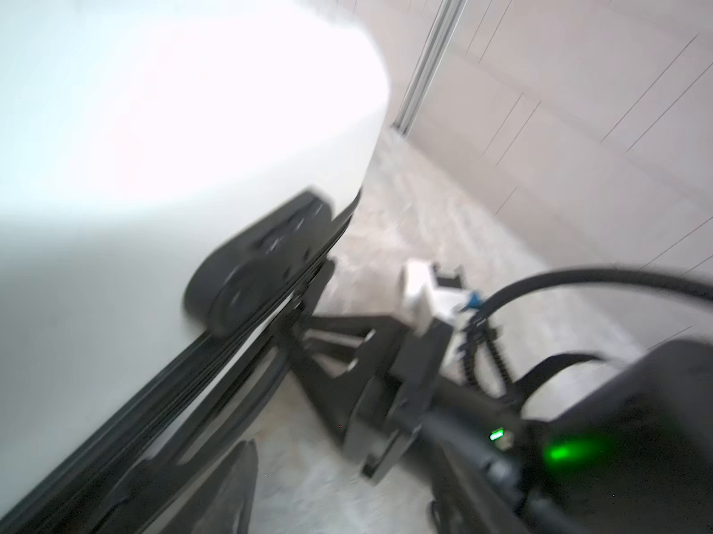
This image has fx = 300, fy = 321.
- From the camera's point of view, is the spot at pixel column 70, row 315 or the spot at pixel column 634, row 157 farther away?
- Comparing the spot at pixel column 634, row 157 with the spot at pixel column 70, row 315, the object at greater depth is the spot at pixel column 634, row 157.
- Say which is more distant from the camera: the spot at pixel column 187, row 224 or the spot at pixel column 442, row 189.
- Comparing how far the spot at pixel column 187, row 224 and the spot at pixel column 442, row 189 are from the camera, the farther is the spot at pixel column 442, row 189.
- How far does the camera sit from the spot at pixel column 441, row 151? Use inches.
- The spot at pixel column 441, row 151 is at a depth of 30.3 inches.
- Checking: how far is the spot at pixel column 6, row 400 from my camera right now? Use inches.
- From the viewpoint of this photo, the spot at pixel column 6, row 400 is 2.4 inches away.
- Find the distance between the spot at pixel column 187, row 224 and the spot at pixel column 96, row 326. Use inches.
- The spot at pixel column 187, row 224 and the spot at pixel column 96, row 326 sit about 1.2 inches from each other.
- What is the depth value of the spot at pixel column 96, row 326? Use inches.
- The distance between the lens and the spot at pixel column 96, row 326 is 2.7 inches.
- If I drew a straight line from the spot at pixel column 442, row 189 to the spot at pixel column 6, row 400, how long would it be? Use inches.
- distance from the spot at pixel column 442, row 189 to the spot at pixel column 6, row 400 is roughly 23.9 inches
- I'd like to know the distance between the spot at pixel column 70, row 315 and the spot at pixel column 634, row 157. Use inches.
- The straight-line distance between the spot at pixel column 70, row 315 and the spot at pixel column 634, row 157 is 27.7 inches.
